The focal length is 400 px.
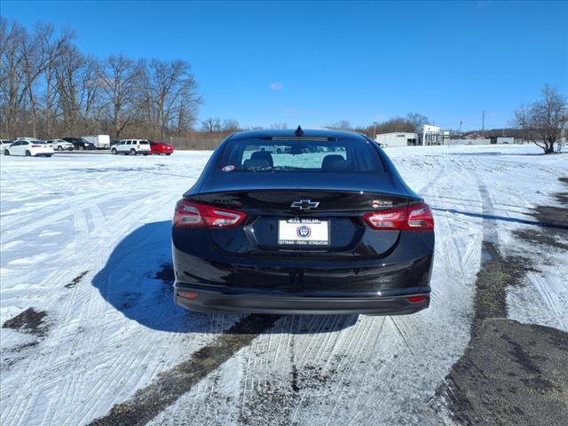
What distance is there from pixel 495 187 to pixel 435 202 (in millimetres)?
4570

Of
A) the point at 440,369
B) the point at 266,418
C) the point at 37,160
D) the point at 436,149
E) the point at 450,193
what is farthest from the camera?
the point at 436,149

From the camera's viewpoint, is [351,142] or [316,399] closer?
[316,399]

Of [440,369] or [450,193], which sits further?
[450,193]

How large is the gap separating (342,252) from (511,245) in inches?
169

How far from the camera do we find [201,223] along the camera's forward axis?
2482 millimetres

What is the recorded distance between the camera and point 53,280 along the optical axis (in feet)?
13.5

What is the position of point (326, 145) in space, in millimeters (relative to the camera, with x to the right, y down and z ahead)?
(366, -590, 3449)

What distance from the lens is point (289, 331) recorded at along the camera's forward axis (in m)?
3.11

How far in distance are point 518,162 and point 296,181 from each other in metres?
27.0

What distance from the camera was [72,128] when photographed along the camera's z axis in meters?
71.2

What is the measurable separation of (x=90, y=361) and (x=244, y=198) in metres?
1.54

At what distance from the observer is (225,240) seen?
243 cm

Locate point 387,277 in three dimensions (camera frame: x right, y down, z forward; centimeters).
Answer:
(63, 39, 241)

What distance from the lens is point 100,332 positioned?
3053 mm

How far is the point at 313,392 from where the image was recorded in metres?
2.37

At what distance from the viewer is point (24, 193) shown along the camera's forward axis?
10.2 m

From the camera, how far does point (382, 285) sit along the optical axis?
2.41m

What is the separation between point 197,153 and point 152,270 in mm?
48930

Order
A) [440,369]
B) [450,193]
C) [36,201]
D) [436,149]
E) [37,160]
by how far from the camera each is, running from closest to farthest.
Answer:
[440,369] → [36,201] → [450,193] → [37,160] → [436,149]

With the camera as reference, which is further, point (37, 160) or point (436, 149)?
point (436, 149)

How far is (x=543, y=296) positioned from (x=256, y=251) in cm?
301

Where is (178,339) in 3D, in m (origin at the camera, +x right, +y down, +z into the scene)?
(-0.78, 0.94, 2.96)
